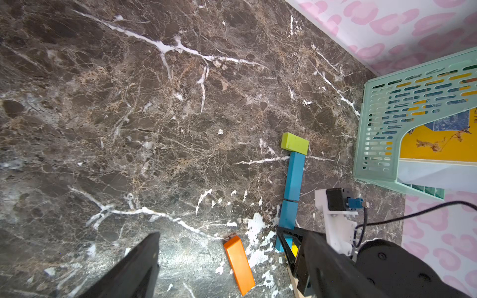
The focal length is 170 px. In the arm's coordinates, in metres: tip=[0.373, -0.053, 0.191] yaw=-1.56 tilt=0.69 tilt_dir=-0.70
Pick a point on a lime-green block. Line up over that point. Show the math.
Lime-green block: pixel (294, 144)
Spot straight below the gripper: (176, 189)
Offset right in the image ~ 0.223 m
Offset up in the image ~ 0.068 m
Image right, in the arm's axes = (cos(yaw), sin(yaw)) = (cos(-1.56), sin(-1.56)) = (0.011, -1.000)
Image up, in the arm's axes = (-sin(yaw), cos(yaw)) = (1.000, 0.011)
Move = offset right * image right + offset up * image up = 0.223 * (0.011, -1.000) + 0.068 * (1.000, 0.011) = (0.070, -0.222) m
New position = tip + move = (0.373, -0.053) + (0.070, -0.222) = (0.443, -0.275) m
Distance to move = sqrt(0.070**2 + (-0.222)**2) = 0.233 m
Lined up before the move (within 0.02 m)? 0.233 >= 0.02, so no
